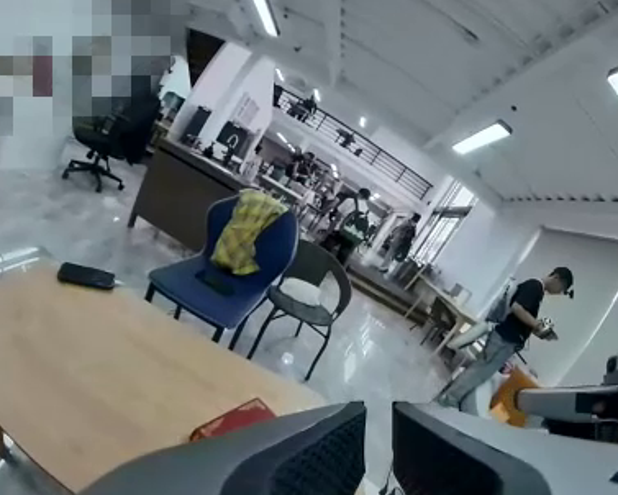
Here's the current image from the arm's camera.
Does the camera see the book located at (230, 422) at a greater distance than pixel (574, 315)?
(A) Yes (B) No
B
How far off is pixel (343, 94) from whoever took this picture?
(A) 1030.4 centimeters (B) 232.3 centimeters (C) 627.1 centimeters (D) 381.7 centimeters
D
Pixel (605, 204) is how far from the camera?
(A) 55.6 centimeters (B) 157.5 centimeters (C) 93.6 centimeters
B
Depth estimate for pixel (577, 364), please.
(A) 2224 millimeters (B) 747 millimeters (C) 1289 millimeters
C
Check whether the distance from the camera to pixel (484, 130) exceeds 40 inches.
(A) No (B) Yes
B
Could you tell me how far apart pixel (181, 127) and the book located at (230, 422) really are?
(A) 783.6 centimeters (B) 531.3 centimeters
B
